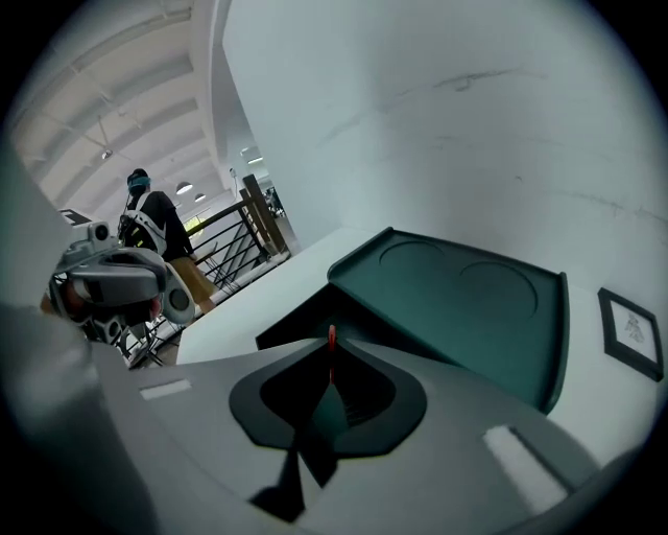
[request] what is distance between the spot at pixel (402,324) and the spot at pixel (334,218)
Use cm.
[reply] 48.4cm
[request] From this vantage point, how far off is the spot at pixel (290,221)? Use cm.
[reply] 94.9cm
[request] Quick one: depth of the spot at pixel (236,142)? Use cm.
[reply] 244.1cm
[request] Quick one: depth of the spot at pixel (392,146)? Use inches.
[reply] 9.7in
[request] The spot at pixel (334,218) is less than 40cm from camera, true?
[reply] nope
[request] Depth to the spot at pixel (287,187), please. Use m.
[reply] 0.718m
